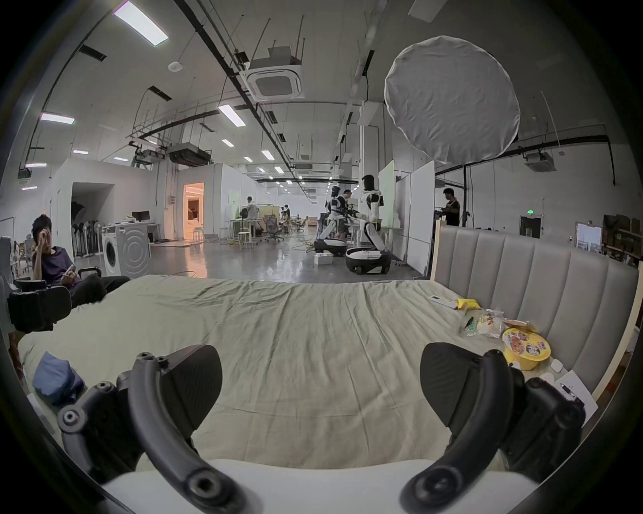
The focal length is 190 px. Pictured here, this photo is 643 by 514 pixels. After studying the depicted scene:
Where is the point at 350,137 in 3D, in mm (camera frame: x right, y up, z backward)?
(1039, 4432, -6051)

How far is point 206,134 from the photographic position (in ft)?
17.294

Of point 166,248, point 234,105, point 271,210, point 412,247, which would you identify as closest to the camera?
point 412,247

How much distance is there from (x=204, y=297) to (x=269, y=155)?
7.319m

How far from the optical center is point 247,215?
18.606 ft

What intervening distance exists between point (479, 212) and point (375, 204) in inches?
239.66

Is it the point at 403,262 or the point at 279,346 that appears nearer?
the point at 279,346

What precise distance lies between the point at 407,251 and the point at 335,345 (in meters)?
3.215

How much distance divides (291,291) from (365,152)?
5.812 m

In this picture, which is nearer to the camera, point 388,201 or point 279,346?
point 279,346

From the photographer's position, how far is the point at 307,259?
382.2 cm

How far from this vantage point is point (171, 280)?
35.25 inches

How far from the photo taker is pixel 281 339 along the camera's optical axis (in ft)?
1.686

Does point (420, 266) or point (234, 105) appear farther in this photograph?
point (234, 105)

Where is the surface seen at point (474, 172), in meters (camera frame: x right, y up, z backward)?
(6.055, 3.374, -5.444)

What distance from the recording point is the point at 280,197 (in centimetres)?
691.6

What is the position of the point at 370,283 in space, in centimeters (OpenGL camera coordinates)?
(26.9, -14.7, -102.2)

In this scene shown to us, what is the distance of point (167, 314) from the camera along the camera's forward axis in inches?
21.46

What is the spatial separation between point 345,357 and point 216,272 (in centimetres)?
308.0

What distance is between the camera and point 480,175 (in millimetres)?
5200

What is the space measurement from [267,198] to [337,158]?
3.183 metres

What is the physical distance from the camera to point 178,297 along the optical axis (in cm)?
69.9

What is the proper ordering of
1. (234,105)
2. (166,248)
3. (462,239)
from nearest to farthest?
(462,239) → (234,105) → (166,248)
